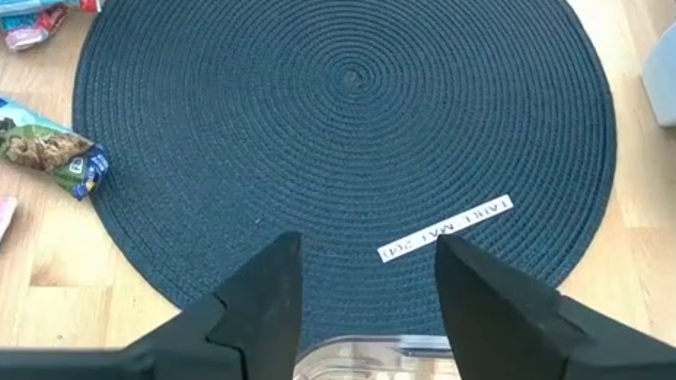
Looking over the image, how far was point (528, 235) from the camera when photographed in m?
0.313

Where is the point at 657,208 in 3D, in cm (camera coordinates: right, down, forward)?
(22.5, 1.3, 33.4)

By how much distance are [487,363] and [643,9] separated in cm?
42.7

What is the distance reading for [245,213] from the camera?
296 mm

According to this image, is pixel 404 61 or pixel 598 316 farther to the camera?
pixel 404 61

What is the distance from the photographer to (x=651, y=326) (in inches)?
11.93

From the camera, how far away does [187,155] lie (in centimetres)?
30.5

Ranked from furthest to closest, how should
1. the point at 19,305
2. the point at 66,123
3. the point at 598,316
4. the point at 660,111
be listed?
the point at 660,111, the point at 66,123, the point at 19,305, the point at 598,316

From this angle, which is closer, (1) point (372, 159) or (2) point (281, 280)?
(2) point (281, 280)

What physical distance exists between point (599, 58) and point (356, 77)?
195mm

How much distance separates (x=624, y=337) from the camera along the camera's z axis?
0.204 ft

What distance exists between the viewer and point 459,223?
0.310 metres

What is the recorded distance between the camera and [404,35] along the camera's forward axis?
1.177 feet

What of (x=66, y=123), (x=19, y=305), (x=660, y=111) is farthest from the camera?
(x=660, y=111)

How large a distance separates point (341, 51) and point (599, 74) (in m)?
0.200

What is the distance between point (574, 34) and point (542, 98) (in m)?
0.070

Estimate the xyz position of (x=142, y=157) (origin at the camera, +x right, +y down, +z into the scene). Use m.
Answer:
(-0.128, -0.021, 0.301)

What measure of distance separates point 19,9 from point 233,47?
0.142 m

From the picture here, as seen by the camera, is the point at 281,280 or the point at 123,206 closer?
the point at 281,280

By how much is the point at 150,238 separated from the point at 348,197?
0.416 ft

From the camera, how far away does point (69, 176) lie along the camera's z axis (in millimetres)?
271

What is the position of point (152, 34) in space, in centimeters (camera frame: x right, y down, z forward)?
(-13.5, -11.4, 33.6)

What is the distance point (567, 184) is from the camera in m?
0.331
